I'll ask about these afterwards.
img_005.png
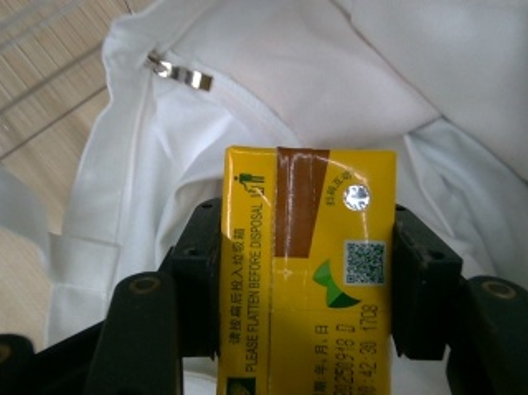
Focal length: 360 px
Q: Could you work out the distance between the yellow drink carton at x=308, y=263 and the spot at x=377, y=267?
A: 1.6 cm
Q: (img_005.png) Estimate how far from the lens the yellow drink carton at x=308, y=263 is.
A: 8.2 cm
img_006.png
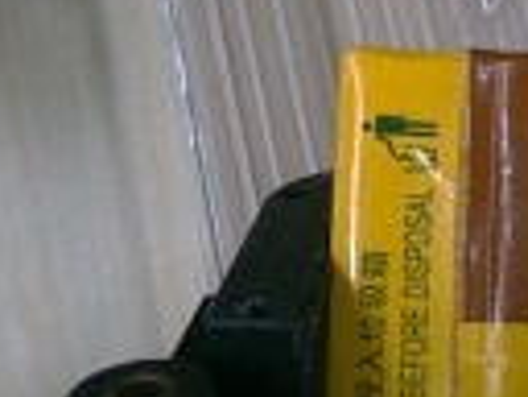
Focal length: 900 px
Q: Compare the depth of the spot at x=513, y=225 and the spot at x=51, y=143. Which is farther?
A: The spot at x=51, y=143
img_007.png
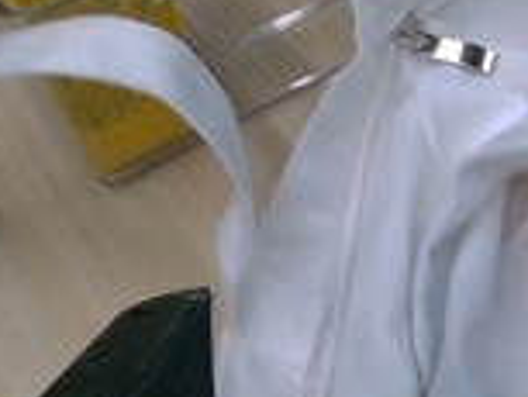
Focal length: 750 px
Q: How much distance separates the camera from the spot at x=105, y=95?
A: 24.7 cm
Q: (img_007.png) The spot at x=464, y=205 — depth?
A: 20.5 cm
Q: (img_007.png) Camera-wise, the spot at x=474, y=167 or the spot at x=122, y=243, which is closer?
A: The spot at x=474, y=167
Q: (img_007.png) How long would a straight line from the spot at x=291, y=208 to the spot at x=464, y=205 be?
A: 5.4 cm
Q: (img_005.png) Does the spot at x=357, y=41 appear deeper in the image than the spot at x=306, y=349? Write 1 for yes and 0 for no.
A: 1
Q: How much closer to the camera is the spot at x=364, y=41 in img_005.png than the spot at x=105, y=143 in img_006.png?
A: 8.1 cm
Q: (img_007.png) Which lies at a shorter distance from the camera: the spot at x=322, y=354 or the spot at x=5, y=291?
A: The spot at x=322, y=354
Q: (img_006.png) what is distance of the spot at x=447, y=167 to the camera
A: 8.1 cm
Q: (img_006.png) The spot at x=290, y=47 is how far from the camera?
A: 26.2 cm
